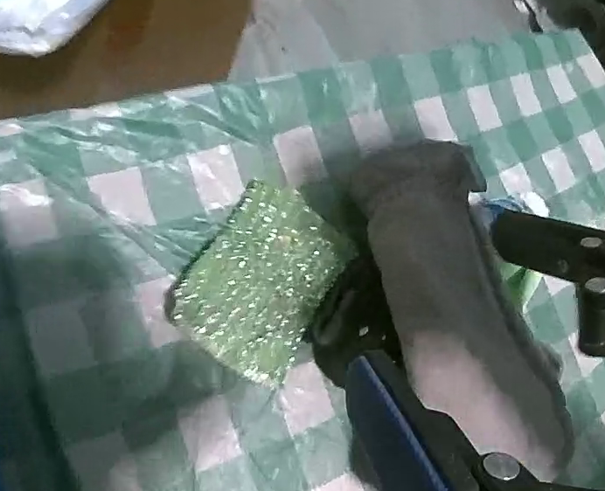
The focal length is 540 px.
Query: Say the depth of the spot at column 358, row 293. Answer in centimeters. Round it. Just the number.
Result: 30
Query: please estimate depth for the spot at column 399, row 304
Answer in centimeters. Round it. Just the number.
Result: 27
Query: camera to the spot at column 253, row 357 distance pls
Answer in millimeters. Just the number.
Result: 281
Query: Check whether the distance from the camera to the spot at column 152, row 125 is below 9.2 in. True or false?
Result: False
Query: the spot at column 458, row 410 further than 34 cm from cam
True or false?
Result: False
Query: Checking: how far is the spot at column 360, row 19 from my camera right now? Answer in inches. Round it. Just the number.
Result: 37
